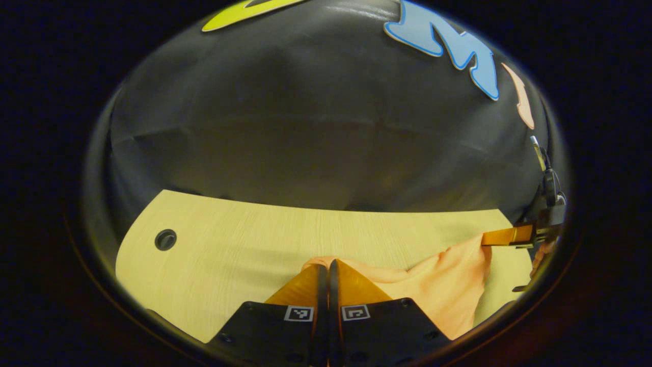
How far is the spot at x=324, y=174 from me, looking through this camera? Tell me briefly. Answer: Around 27.3 centimetres.
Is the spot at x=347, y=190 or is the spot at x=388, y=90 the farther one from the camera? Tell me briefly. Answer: The spot at x=347, y=190 is farther.
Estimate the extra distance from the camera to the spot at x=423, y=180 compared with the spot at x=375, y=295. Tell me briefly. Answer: By about 21.0 centimetres.
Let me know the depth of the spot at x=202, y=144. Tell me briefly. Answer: The camera is 21.5 centimetres from the spot at x=202, y=144.
